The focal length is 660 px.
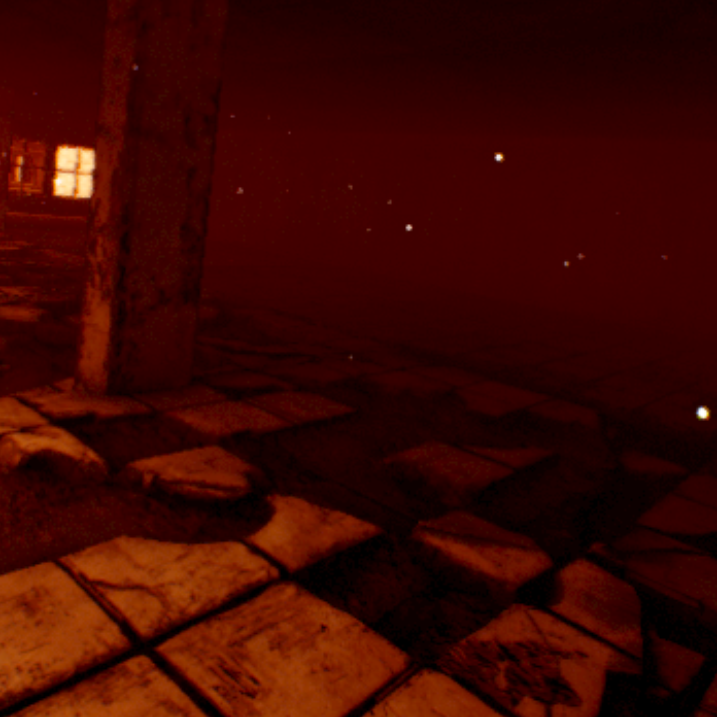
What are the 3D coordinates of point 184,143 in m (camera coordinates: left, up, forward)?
(1.06, 1.32, 3.88)

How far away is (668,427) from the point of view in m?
4.74

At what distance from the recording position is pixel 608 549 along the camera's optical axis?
114 inches

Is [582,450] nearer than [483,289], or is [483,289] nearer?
[582,450]

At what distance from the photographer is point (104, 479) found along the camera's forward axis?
10.1 ft

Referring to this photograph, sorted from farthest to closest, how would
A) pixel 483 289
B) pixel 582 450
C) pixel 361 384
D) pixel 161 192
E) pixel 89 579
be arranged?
1. pixel 483 289
2. pixel 361 384
3. pixel 582 450
4. pixel 161 192
5. pixel 89 579

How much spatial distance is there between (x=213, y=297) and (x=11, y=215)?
10.9m

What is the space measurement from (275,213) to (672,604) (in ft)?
41.5

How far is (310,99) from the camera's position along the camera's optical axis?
29.2 feet

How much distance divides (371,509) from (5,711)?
1.65 m

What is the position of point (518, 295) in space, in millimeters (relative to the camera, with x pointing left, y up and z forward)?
(-2587, 1064, 10613)

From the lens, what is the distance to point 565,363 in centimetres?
626

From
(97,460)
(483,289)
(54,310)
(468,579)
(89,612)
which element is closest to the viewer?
(89,612)

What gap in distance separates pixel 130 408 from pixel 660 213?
7942 millimetres

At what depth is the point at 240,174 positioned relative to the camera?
14.9 metres

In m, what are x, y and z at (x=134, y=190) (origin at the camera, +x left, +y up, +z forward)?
(1.30, 0.99, 3.73)

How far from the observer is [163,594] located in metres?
2.20

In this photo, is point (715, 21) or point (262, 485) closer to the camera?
point (262, 485)

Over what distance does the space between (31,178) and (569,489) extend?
3731 centimetres

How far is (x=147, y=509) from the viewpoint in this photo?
2.89 metres

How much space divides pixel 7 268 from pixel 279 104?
4460 mm

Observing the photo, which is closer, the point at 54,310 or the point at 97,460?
the point at 97,460

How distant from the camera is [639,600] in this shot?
2741mm
